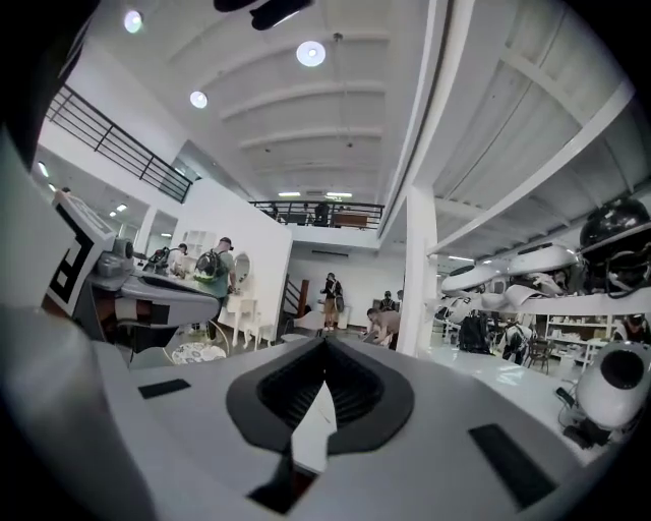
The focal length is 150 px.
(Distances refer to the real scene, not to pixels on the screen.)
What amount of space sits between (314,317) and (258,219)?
2105 millimetres

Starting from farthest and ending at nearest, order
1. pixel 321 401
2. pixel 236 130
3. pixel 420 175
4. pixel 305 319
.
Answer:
pixel 236 130
pixel 305 319
pixel 420 175
pixel 321 401

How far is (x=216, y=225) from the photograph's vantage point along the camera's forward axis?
2893 millimetres

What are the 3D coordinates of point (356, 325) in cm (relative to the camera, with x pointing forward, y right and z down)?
(439.4, 90.7, 194.3)

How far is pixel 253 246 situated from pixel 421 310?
2745 millimetres

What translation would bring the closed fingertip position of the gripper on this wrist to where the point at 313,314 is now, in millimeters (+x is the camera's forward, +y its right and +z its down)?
(2015, -176, 721)

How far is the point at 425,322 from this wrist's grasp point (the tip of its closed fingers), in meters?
1.42

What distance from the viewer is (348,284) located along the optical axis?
4607 mm

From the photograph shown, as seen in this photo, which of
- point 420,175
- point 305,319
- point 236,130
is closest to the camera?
point 420,175

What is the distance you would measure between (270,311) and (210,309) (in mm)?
2531

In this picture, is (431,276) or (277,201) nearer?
(431,276)

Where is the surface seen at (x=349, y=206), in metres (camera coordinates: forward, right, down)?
(4.625, 0.717, -1.730)

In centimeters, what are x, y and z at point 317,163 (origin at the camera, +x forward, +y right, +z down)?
(534.5, -33.8, -379.4)

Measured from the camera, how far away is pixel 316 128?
3919 millimetres

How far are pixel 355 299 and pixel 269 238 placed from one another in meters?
3.10

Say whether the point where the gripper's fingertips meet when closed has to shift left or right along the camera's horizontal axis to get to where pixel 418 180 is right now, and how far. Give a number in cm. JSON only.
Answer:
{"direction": "right", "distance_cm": 95.2}

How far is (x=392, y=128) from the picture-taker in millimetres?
3301

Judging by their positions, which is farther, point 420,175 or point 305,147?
point 305,147

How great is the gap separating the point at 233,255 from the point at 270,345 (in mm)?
1784

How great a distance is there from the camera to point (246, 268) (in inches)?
103.21

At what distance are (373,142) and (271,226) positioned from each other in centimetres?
430.7

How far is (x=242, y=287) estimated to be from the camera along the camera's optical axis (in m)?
2.55

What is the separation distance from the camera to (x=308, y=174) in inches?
235.97

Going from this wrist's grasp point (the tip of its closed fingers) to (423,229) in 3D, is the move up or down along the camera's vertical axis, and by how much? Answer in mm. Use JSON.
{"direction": "up", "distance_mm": 357}

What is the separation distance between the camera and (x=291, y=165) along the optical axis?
556.8 centimetres

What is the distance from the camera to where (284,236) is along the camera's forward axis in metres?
2.65

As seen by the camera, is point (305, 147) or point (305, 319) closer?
point (305, 319)
